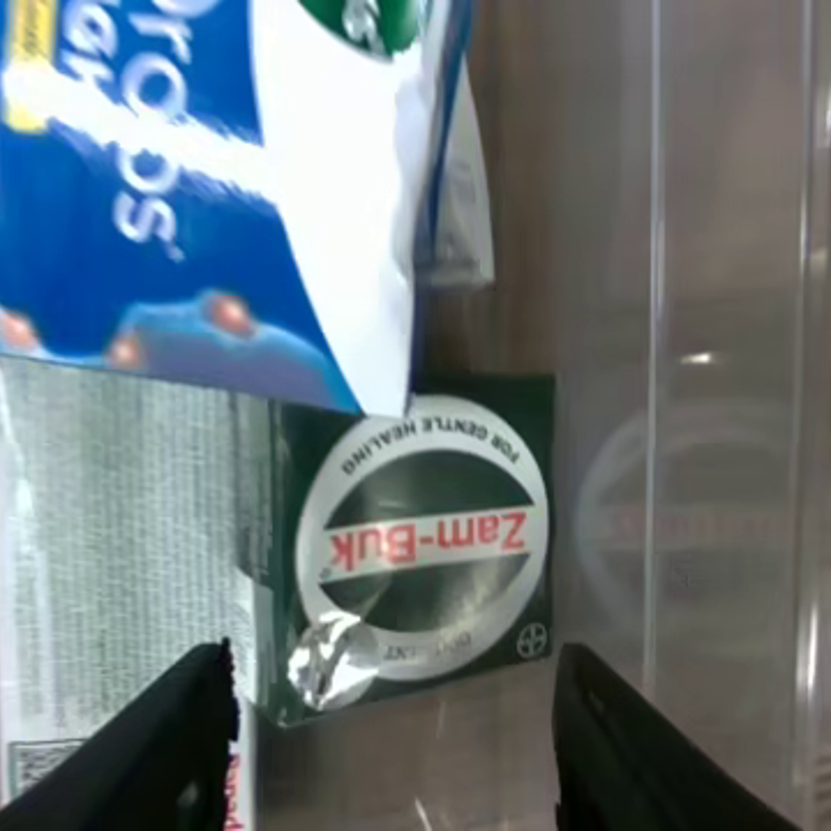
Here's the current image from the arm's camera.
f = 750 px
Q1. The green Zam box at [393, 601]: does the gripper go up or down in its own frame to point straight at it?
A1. The gripper should go down.

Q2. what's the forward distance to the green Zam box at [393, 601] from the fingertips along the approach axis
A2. 5.2 centimeters or so.

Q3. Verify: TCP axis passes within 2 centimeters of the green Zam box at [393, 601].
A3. No

